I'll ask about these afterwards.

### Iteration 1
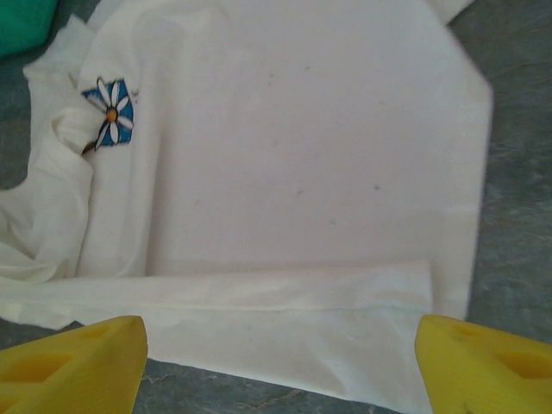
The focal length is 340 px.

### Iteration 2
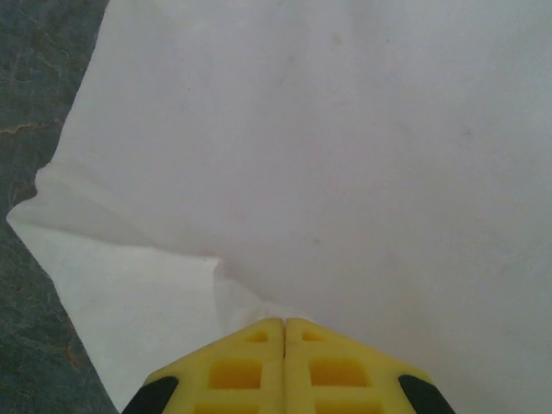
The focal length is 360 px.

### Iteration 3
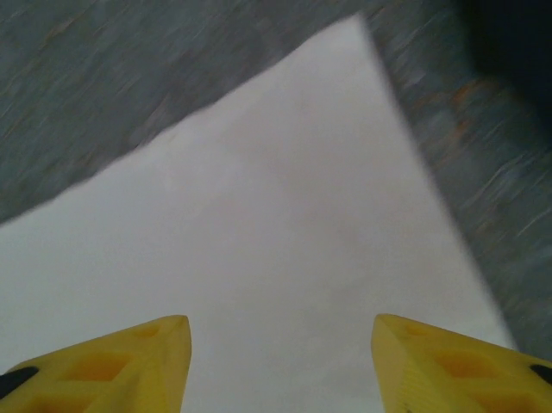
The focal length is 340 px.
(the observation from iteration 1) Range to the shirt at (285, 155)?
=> The depth is 29.1 cm.

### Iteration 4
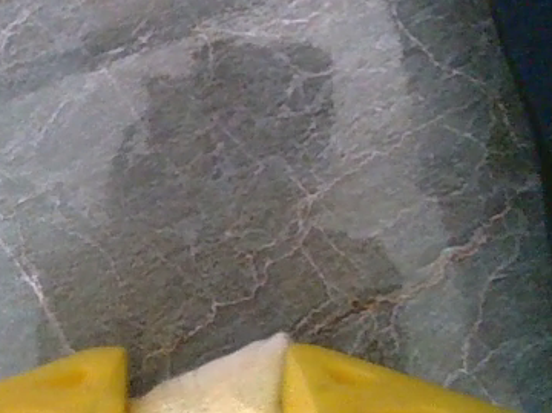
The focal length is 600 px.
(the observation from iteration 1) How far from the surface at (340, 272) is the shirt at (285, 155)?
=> Just about 11.0 cm.
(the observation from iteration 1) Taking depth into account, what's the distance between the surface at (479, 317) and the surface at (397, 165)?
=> My estimate is 11.5 cm.
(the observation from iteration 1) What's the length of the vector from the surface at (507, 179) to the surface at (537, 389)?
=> Roughly 20.3 cm in a straight line.
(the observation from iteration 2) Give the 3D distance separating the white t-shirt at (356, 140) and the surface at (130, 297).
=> I'd say 11.3 cm.
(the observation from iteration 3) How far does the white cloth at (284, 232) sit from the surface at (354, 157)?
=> Around 4.5 cm, point to point.
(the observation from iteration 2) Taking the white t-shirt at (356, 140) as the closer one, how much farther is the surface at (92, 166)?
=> It's 5.8 cm deeper.
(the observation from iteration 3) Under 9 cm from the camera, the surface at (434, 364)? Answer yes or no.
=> yes
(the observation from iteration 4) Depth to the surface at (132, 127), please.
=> The depth is 9.1 cm.
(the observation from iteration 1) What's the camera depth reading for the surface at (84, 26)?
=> Roughly 45.7 cm.
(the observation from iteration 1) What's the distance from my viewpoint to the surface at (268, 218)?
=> Its depth is about 28.2 cm.
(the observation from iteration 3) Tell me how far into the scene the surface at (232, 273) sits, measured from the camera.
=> Depth: 15.8 cm.
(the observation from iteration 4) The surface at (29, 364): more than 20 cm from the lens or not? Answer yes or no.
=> no
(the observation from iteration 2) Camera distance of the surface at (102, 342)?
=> It's roughly 15.7 cm from the lens.
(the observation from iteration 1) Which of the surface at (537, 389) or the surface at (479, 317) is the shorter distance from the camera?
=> Going with the surface at (537, 389).
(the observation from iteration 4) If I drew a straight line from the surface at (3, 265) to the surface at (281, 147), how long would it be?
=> Somewhere around 4.8 cm.
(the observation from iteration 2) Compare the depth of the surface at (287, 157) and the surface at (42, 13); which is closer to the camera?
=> the surface at (287, 157)
